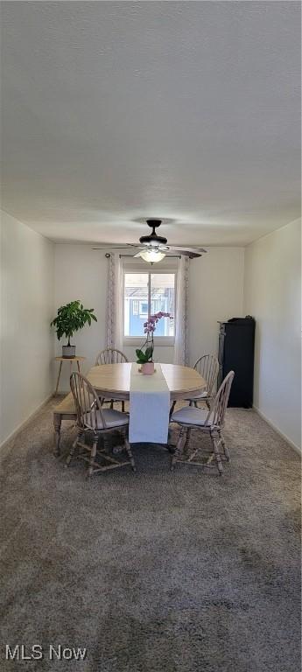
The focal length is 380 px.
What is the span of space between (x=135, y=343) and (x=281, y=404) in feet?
8.46

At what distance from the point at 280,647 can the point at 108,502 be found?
4.60ft

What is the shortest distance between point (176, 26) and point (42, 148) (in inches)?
46.0

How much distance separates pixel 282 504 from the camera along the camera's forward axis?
2715mm

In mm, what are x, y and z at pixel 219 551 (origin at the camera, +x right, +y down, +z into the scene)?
(399, 1262, 2195)

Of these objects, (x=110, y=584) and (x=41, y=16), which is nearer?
(x=41, y=16)

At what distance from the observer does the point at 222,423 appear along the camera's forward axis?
3258 mm

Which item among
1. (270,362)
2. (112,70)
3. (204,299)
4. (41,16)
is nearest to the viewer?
(41,16)

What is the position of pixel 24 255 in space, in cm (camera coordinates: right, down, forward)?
(-144, -92, 427)

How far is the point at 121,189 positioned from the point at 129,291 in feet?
10.4

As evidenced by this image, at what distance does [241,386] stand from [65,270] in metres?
3.15

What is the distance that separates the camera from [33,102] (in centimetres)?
162

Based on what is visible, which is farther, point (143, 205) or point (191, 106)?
point (143, 205)

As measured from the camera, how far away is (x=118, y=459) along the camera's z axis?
3432mm

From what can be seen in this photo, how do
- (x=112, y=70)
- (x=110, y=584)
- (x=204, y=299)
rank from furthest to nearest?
(x=204, y=299) > (x=110, y=584) > (x=112, y=70)

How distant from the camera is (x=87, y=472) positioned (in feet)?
10.4

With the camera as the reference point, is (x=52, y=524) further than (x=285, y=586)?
Yes

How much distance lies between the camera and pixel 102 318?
5883mm

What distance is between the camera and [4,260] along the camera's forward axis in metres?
3.66

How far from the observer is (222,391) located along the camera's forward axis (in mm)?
3166

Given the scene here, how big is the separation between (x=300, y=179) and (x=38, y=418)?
3.80 meters

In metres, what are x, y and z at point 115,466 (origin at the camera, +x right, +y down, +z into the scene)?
(-0.30, 1.10, 3.16)

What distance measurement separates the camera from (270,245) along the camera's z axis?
4.61m
